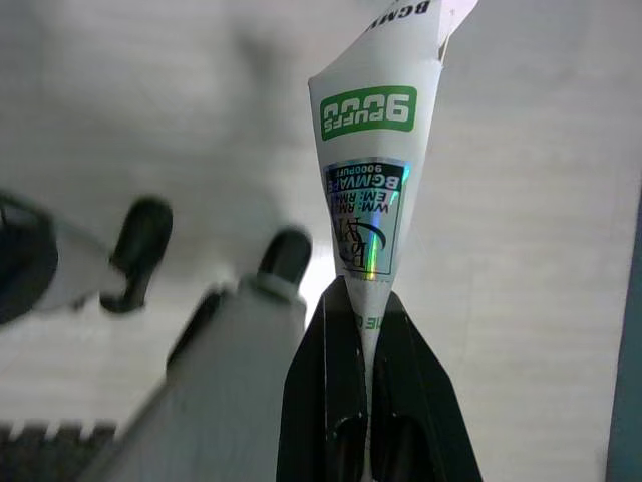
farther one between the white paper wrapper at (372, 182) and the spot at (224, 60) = The spot at (224, 60)
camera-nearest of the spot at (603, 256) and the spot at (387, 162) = The spot at (387, 162)
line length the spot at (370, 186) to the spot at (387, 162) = 0.6 cm
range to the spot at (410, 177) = 7.9 cm
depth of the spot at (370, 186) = 7.7 cm
